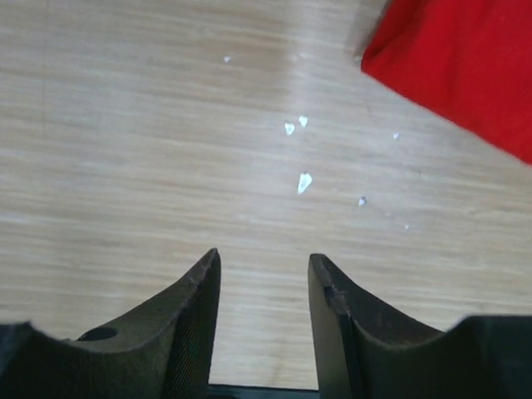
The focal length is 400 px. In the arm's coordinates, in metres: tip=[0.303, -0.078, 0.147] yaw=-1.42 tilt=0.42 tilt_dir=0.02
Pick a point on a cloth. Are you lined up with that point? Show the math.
Cloth: pixel (490, 45)
Going straight down, the gripper lands at: (256, 148)
Gap right in the picture ≈ 0.145 m
Gap up in the picture ≈ 0.067 m
Picture right, in the arm's axes = (cos(yaw), sin(yaw)) = (cos(-1.42), sin(-1.42)) = (0.150, -0.989)
Picture up, in the arm's axes = (-sin(yaw), cos(yaw)) = (0.989, 0.150)
Move = gap right × picture right + gap up × picture up = 0.145 × (0.150, -0.989) + 0.067 × (0.989, 0.150) = (0.088, -0.133) m
Target = tip + move = (0.303, -0.078) + (0.088, -0.133) = (0.391, -0.211) m
Distance to move = √(0.088² + (-0.133)²) = 0.159 m
Lined up (within 0.02 m)? 0.159 ≥ 0.02, so no
